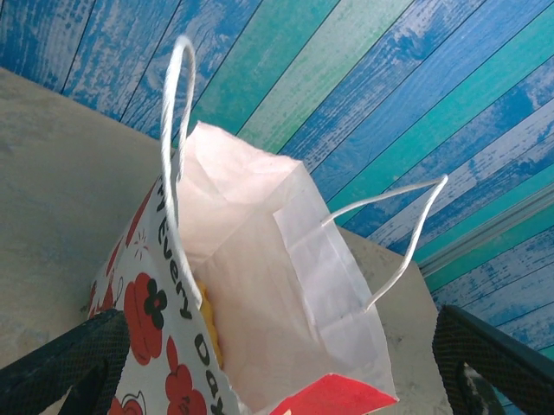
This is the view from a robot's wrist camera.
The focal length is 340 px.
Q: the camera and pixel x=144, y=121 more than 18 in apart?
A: yes
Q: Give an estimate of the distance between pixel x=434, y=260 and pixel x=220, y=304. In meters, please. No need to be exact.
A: They're about 0.85 m apart.
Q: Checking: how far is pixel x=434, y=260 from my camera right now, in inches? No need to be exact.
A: 41 in, roughly.
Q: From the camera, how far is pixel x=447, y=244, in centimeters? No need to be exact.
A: 101 cm.
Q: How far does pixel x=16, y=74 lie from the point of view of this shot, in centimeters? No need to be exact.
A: 50 cm.
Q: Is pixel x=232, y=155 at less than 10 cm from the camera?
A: no
